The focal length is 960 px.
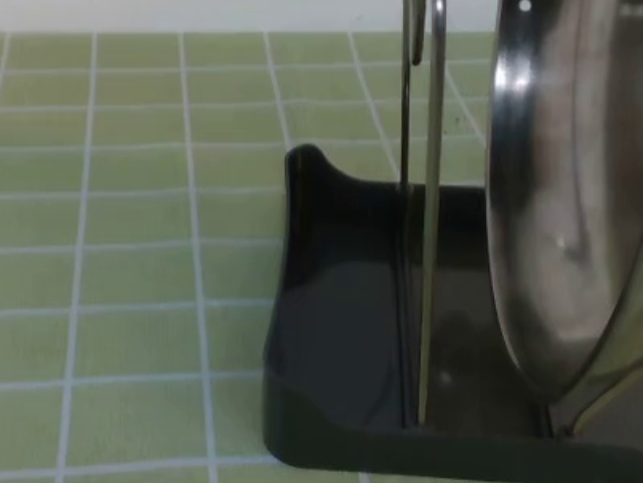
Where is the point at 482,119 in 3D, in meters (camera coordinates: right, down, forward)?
(0.082, -0.063, 0.508)

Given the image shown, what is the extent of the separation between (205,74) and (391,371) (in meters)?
0.25

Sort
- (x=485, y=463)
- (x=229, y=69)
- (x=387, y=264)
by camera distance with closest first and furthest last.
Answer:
(x=485, y=463), (x=387, y=264), (x=229, y=69)

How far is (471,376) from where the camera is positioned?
35.7cm

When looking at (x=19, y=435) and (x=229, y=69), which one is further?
(x=229, y=69)

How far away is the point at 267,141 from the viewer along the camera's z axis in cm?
48.3

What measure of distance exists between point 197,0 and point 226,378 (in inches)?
11.78

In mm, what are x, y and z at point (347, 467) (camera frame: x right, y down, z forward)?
(9, 73, 310)

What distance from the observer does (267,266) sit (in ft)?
1.31

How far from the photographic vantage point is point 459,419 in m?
0.34

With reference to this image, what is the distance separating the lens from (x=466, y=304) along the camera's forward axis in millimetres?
391

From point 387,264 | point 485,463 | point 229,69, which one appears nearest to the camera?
point 485,463

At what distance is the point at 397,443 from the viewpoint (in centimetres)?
30.6

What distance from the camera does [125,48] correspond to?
56.4 centimetres

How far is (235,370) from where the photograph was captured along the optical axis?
348 millimetres

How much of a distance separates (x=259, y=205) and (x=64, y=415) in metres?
0.15

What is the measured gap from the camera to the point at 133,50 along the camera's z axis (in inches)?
22.15

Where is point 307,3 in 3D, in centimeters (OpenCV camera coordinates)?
(-0.8, -14.0, 58.1)

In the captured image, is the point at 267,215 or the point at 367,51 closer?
the point at 267,215

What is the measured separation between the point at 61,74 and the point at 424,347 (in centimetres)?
29.2

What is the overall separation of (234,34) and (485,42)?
0.486ft

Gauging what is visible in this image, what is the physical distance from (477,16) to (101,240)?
297 mm

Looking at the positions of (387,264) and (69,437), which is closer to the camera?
(69,437)
